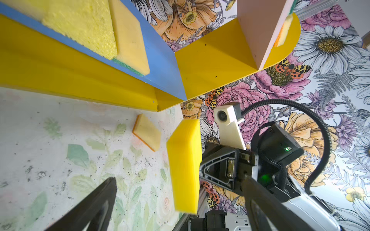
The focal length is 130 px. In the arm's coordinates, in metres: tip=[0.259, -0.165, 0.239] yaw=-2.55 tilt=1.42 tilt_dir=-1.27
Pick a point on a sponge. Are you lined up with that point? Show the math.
Sponge: pixel (184, 166)
Where the gripper would land, going straight down: (25, 217)
Offset right in the picture ≈ 0.029 m
Offset up in the picture ≈ 0.027 m
Picture right, in the arm's axes = (cos(yaw), sin(yaw)) = (cos(-2.55), sin(-2.55)) = (-0.830, -0.558)
Picture up, in the arm's axes = (-sin(yaw), cos(yaw)) = (0.558, -0.830)
Move = offset right · picture right + offset up · picture up = 0.029 · (-0.830, -0.558) + 0.027 · (0.558, -0.830) = (-0.009, -0.039) m
New position = tip + move = (0.259, -0.165) + (-0.009, -0.039) = (0.250, -0.204) m
Distance to move = √((-0.009)² + (-0.039)²) = 0.040 m
Lined up (within 0.02 m)? 0.040 ≥ 0.02, so no
